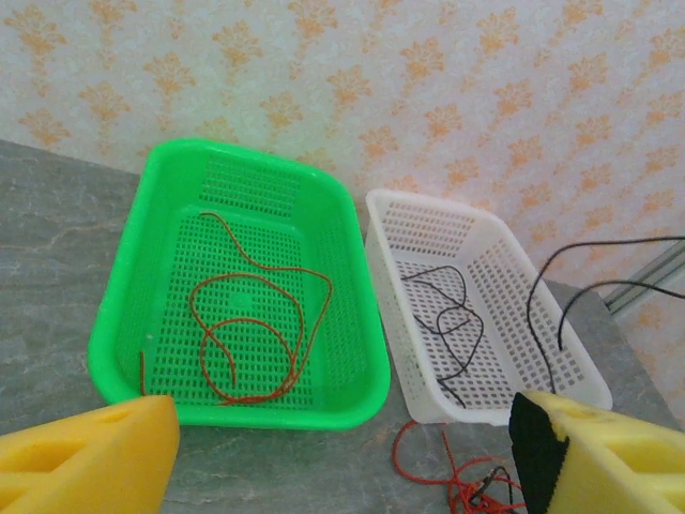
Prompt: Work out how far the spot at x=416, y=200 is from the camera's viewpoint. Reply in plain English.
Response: Measured from the camera, the spot at x=416, y=200 is 643mm away.

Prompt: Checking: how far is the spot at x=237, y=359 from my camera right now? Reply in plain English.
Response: The scene depth at the spot at x=237, y=359 is 464mm.

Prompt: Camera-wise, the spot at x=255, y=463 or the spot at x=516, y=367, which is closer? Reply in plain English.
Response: In this photo, of the spot at x=255, y=463 and the spot at x=516, y=367, the one closer to the camera is the spot at x=255, y=463.

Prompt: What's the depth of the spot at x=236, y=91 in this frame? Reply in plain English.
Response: The spot at x=236, y=91 lies at roughly 533mm from the camera.

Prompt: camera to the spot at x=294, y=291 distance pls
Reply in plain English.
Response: The image puts the spot at x=294, y=291 at a depth of 560mm.

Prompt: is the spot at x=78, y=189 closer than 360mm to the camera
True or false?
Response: false

